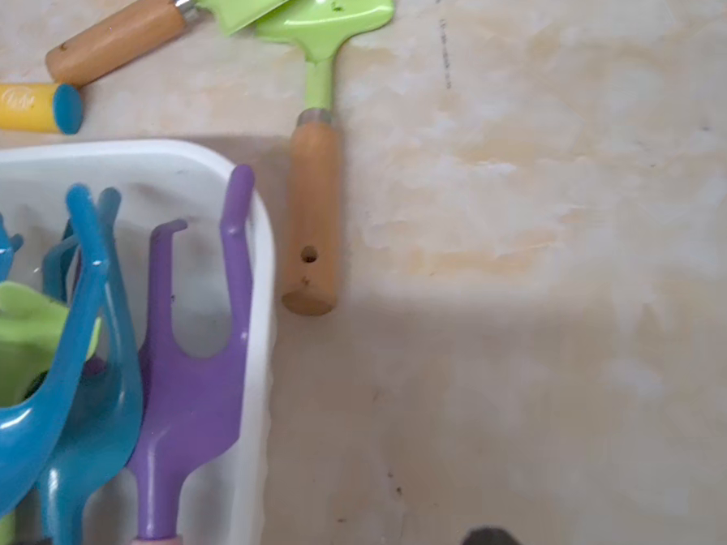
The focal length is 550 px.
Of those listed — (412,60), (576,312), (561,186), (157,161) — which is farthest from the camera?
(412,60)

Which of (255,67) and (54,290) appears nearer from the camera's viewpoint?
(54,290)

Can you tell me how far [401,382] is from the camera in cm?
21.9

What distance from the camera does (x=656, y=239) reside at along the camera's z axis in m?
0.24

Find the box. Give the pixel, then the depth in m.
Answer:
(101, 153), 0.190 m

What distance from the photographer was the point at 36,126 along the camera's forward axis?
26.3cm

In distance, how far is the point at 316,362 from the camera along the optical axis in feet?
0.73

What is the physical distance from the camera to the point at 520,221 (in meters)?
0.24

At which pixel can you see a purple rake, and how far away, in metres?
(193, 396), 0.174 metres

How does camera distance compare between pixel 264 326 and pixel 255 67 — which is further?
pixel 255 67

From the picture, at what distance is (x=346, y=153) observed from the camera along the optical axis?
26.3 centimetres

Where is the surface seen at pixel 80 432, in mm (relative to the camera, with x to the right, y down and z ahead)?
(-93, 49, 165)

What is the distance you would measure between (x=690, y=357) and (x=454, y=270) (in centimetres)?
8.4

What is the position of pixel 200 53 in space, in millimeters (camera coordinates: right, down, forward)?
(-92, -116, 295)

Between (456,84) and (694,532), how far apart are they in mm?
188

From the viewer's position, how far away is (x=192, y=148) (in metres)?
0.19

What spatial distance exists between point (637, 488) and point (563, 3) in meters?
0.21

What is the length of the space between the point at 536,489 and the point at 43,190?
0.21 m

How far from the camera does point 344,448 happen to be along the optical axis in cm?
20.9
